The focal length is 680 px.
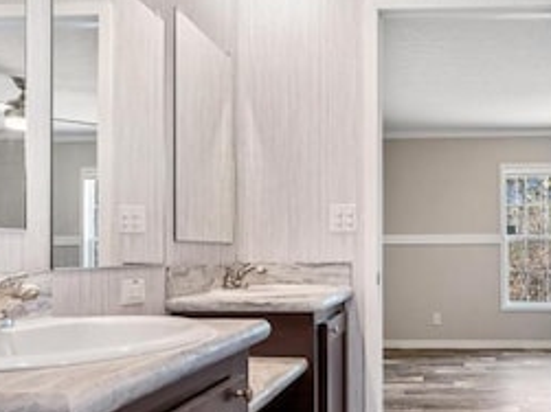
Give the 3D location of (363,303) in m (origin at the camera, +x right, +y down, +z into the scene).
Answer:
(0.37, 0.41, 2.77)

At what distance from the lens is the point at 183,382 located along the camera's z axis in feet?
3.40

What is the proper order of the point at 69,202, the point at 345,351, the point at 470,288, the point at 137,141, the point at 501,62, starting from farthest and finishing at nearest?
the point at 470,288 > the point at 501,62 > the point at 345,351 > the point at 137,141 > the point at 69,202

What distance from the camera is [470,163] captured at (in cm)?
742

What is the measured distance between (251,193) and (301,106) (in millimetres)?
425

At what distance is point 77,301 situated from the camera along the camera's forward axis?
1.77m

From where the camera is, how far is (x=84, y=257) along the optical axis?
179 centimetres

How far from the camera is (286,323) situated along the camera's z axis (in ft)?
6.94

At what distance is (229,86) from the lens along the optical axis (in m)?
2.89

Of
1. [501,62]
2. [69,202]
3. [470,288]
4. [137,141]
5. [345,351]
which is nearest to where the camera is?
[69,202]

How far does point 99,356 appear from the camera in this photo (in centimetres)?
96

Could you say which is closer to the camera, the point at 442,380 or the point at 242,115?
the point at 242,115

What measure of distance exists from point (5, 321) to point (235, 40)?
6.28 feet

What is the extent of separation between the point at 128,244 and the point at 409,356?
17.7ft

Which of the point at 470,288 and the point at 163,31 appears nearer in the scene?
the point at 163,31

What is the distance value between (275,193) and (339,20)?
0.77 meters

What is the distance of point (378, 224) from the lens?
9.20 ft

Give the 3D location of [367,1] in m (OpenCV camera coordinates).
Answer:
(0.40, -0.85, 2.86)

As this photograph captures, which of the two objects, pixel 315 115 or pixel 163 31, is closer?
pixel 163 31

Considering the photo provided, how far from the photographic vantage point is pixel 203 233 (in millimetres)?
2536

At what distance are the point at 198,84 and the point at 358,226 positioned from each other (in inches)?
33.1

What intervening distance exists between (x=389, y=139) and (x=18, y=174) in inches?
252

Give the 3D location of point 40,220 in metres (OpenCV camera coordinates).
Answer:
(-0.52, 0.04, 1.65)
